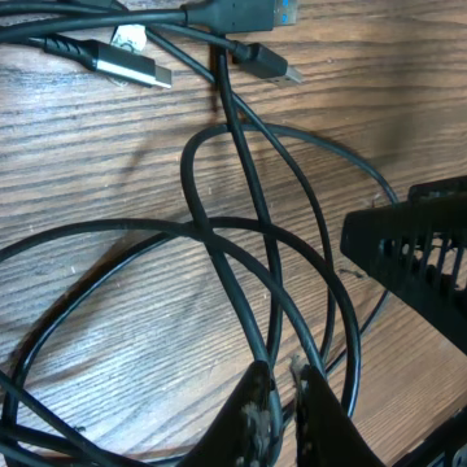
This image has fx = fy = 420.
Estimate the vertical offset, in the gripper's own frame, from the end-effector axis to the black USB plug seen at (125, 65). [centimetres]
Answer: Go 6.1 cm up.
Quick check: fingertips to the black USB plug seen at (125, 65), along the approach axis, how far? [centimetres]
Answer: 8.6 cm from the fingertips.
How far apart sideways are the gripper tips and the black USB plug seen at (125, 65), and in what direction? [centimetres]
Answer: It comes to 5.6 cm left.
